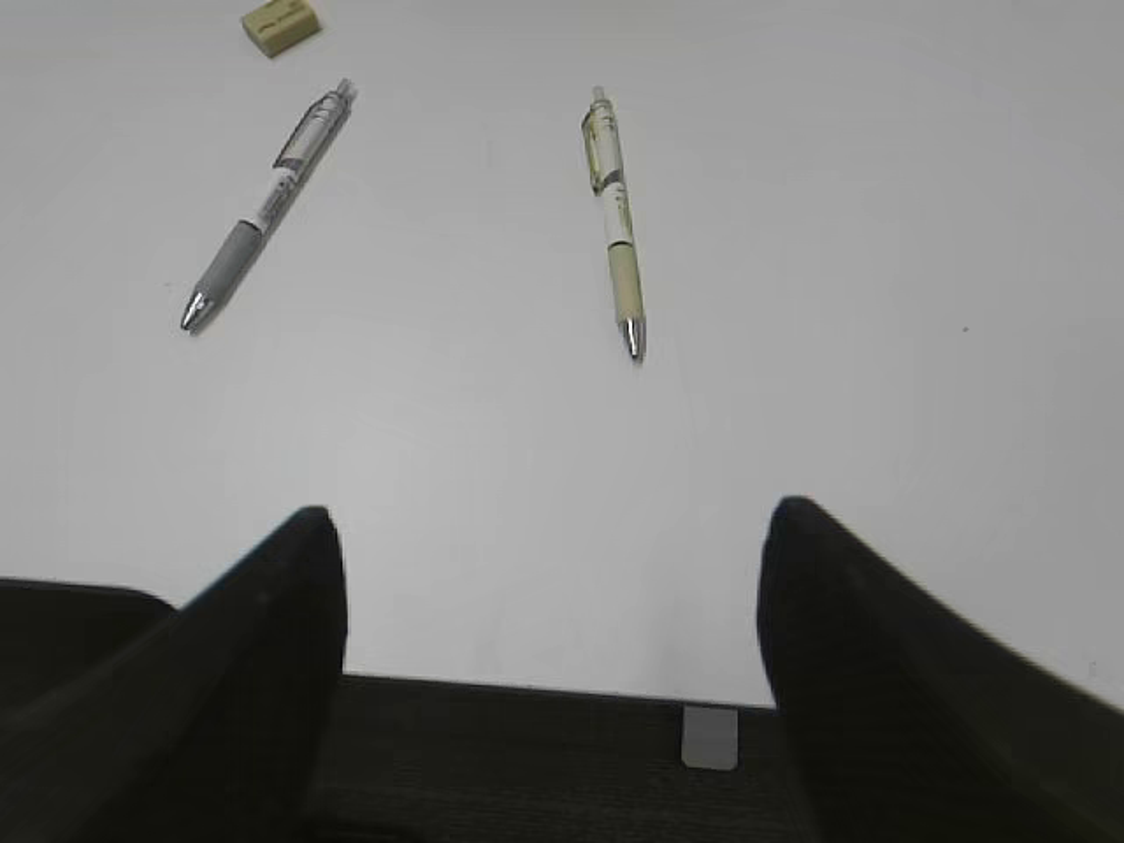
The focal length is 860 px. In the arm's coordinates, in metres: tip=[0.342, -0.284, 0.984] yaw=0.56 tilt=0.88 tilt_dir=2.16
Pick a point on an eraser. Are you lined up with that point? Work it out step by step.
Eraser: pixel (271, 34)
Where the gripper would land if lowered straight down: (578, 779)
Error right in the picture: about -0.139 m
Error up in the picture: about 0.310 m
Picture right, in the arm's axes = (cos(yaw), sin(yaw)) = (cos(0.56), sin(0.56)) = (0.847, 0.531)
Picture up, in the arm's axes = (-sin(yaw), cos(yaw)) = (-0.531, 0.847)
Move = error right * picture right + error up * picture up = -0.139 * (0.847, 0.531) + 0.310 * (-0.531, 0.847) = (-0.282, 0.189) m
Goal = tip + move = (0.342, -0.284) + (-0.282, 0.189) = (0.060, -0.095) m
Length of the move = sqrt((-0.282)^2 + 0.189^2) = 0.339 m
Lined up (within 0.02 m)? 0.339 >= 0.02, so no
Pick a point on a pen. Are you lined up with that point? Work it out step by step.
Pen: pixel (325, 115)
Where the gripper would land if lowered straight down: (578, 779)
Error right in the picture: about -0.109 m
Error up in the picture: about 0.262 m
Picture right, in the arm's axes = (cos(yaw), sin(yaw)) = (cos(0.56), sin(0.56)) = (0.847, 0.531)
Picture up, in the arm's axes = (-sin(yaw), cos(yaw)) = (-0.531, 0.847)
Move = error right * picture right + error up * picture up = -0.109 * (0.847, 0.531) + 0.262 * (-0.531, 0.847) = (-0.231, 0.164) m
Goal = tip + move = (0.342, -0.284) + (-0.231, 0.164) = (0.111, -0.120) m
Length of the move = sqrt((-0.231)^2 + 0.164^2) = 0.283 m
Lined up (within 0.02 m)? 0.283 >= 0.02, so no
